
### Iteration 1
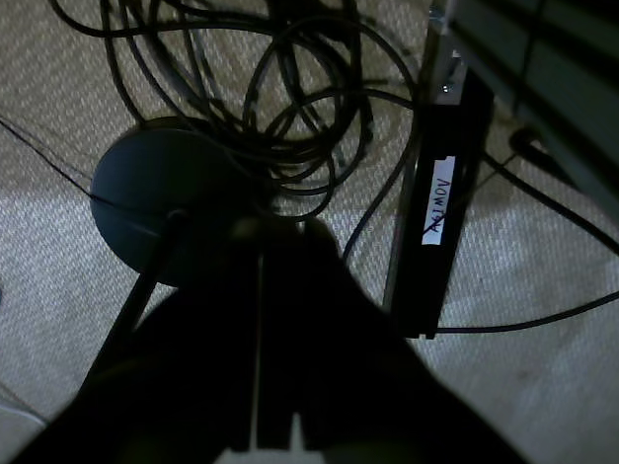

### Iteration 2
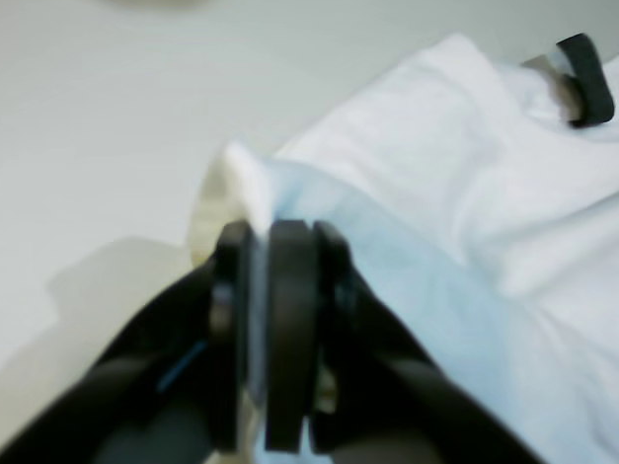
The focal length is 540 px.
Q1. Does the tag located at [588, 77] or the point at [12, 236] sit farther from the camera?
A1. The tag located at [588, 77].

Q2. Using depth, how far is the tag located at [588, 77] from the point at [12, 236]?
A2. 27.0 centimeters.

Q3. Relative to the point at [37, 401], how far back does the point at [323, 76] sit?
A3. 8.7 centimeters.

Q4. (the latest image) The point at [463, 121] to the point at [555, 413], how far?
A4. 12.7 centimeters.

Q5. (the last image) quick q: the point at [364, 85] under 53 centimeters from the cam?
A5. Yep.

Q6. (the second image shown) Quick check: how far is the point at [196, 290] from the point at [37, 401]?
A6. 11.7 centimeters.

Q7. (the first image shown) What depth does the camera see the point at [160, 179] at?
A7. 71.7 centimeters.

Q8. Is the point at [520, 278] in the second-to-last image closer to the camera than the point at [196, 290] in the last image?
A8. Nope.

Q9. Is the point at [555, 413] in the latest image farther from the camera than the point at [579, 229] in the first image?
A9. Nope.

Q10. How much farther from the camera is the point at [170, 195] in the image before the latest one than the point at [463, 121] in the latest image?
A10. 48.5 centimeters.

